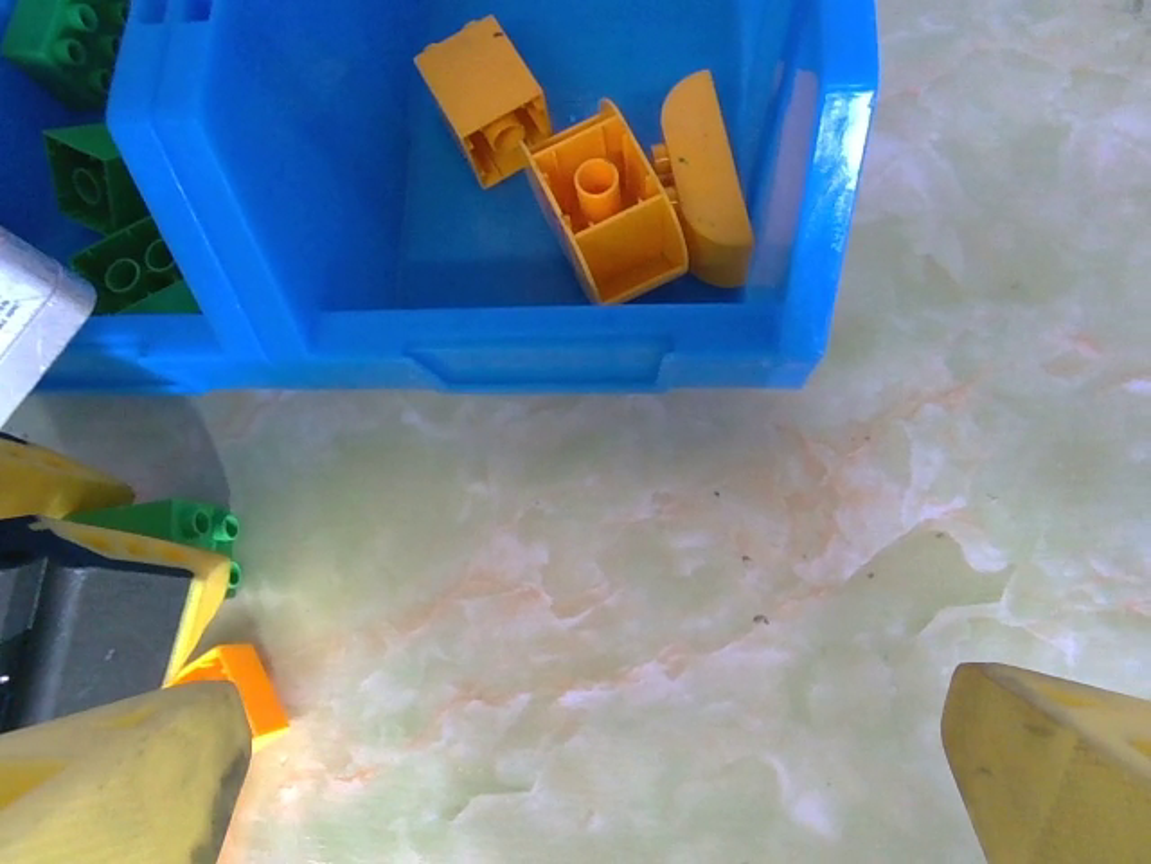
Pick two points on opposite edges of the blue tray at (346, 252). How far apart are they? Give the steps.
Physical span: about 16.1 cm
Edges: (144, 196), (853, 196)
Span in pixels = 853 - 144 = 709 px
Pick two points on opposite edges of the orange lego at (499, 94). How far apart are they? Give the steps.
Physical span: about 3.2 cm
Edges: (449, 122), (532, 76)
Span in pixels = sqrt((532 - 449)^2 + (122 - 76)^2) = 95 px
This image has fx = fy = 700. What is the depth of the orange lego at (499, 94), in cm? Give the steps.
Depth = focal length * physical span / span in pixels = 700 * 3.2 / 95 = 23.6 cm
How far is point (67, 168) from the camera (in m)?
0.262
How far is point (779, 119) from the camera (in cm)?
18.5
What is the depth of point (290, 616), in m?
0.238
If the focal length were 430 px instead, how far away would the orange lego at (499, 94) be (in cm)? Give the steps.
Depth = focal length * physical span / span in pixels = 430 * 3.2 / 95 = 14.5 cm
